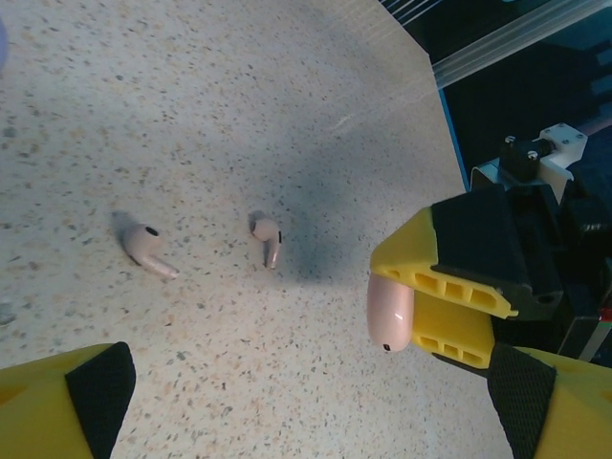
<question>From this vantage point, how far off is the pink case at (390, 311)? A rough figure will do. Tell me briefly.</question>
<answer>0.18 m, roughly.</answer>
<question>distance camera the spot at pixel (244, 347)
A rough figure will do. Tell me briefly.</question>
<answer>It's 0.20 m away.</answer>
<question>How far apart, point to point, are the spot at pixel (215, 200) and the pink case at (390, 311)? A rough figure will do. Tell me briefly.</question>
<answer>I'd say 0.12 m.</answer>
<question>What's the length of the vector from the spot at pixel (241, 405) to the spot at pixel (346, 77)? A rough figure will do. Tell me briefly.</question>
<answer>The distance is about 0.34 m.</answer>
